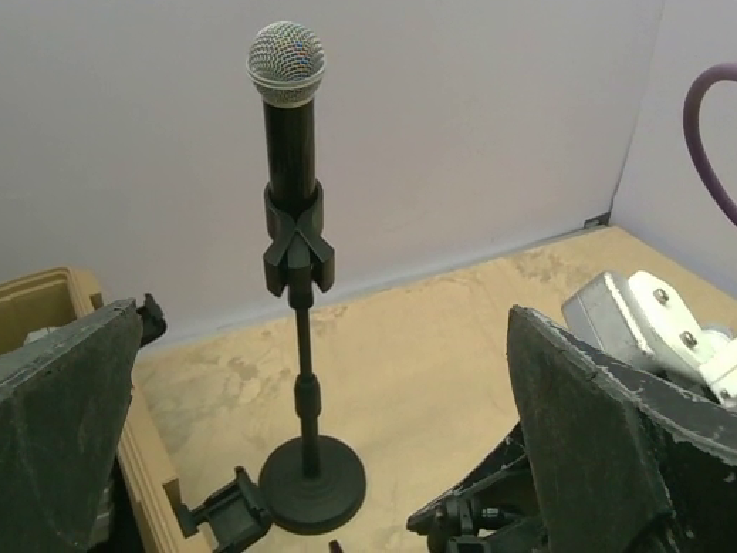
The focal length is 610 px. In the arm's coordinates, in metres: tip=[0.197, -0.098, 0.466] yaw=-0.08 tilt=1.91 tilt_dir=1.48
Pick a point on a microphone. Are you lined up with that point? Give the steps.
Microphone: at (287, 63)
Going straight down, the gripper lands: below the picture
Gap right in the picture ~ -0.032 m
Gap up in the picture ~ 0.266 m
Picture right, in the arm's axes = (cos(yaw), sin(yaw)) = (cos(-0.08), sin(-0.08)) = (0.997, -0.080)
Picture up, in the arm's axes = (-sin(yaw), cos(yaw)) = (0.080, 0.997)
Move = gap right * picture right + gap up * picture up = -0.032 * (0.997, -0.080) + 0.266 * (0.080, 0.997) = (-0.011, 0.268) m
Goal = tip + move = (0.197, -0.098) + (-0.011, 0.268) = (0.186, 0.170) m
Distance to move = sqrt((-0.011)**2 + 0.268**2) = 0.268 m
Lined up (within 0.02 m)? 0.268 >= 0.02, so no
